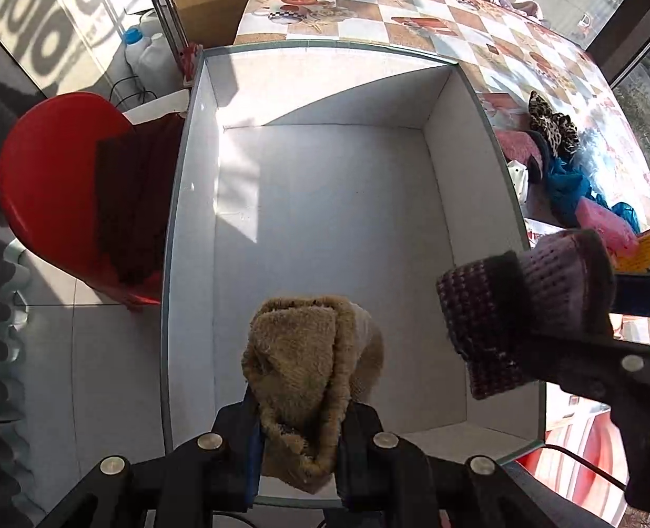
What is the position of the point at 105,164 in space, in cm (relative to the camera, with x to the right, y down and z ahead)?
(-38.6, -19.2, 46.6)

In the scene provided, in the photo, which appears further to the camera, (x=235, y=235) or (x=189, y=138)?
(x=235, y=235)

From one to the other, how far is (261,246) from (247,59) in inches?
5.92

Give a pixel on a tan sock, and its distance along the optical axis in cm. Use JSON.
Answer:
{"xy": [304, 361], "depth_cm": 8.4}

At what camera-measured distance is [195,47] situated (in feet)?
2.504

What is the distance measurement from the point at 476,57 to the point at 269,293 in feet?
1.443

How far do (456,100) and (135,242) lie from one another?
0.513 metres

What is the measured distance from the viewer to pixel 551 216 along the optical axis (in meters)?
0.297

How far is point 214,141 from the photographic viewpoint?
242mm

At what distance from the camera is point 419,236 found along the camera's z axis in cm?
26.6

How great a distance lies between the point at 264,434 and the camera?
8.3cm

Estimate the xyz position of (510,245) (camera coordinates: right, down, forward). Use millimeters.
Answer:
(117, -14, 181)

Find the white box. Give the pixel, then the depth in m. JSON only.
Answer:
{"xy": [440, 161], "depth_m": 0.274}

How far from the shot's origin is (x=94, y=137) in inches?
17.06

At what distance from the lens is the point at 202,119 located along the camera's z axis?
0.660 ft

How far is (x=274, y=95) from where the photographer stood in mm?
248

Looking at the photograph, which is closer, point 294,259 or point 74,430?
point 294,259

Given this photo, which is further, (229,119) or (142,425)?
(142,425)

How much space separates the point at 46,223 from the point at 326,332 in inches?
19.45
